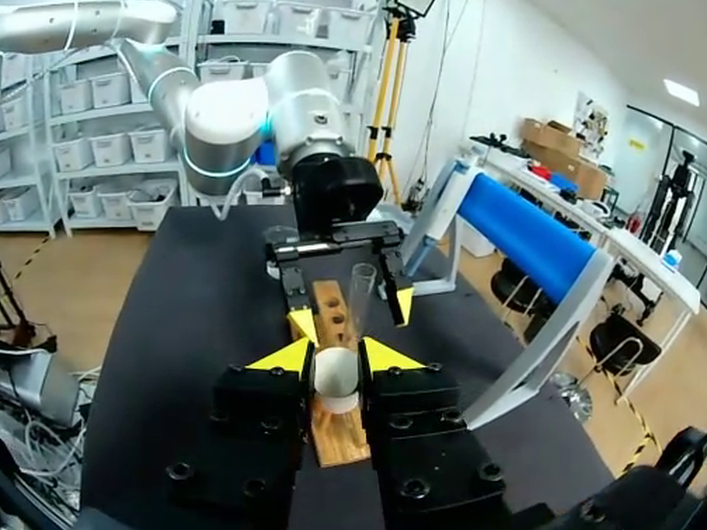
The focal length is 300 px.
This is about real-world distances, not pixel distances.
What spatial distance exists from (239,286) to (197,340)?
0.462 feet

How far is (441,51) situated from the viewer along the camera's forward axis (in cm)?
206.3

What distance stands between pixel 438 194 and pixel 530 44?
3.431 meters

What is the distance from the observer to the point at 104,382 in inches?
11.03

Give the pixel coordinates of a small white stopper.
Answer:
(335, 377)

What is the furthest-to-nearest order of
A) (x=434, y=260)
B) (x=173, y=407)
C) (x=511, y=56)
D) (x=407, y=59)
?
1. (x=511, y=56)
2. (x=407, y=59)
3. (x=434, y=260)
4. (x=173, y=407)

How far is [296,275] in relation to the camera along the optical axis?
0.274 metres

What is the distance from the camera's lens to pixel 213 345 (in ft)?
1.300

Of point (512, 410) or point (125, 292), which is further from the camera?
point (125, 292)

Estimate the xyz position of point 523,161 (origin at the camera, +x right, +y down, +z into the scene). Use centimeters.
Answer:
(133.9, -76.0, 192.3)

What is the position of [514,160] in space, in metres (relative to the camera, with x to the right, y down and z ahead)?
(1.248, -0.766, 1.930)

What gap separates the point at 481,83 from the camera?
234.4 centimetres

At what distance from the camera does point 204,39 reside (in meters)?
1.182

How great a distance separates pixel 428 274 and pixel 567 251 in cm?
38.8

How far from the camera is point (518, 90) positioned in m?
2.478

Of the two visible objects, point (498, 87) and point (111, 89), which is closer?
point (111, 89)

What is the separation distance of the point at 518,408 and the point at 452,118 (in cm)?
277.0

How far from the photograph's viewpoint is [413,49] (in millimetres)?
2006
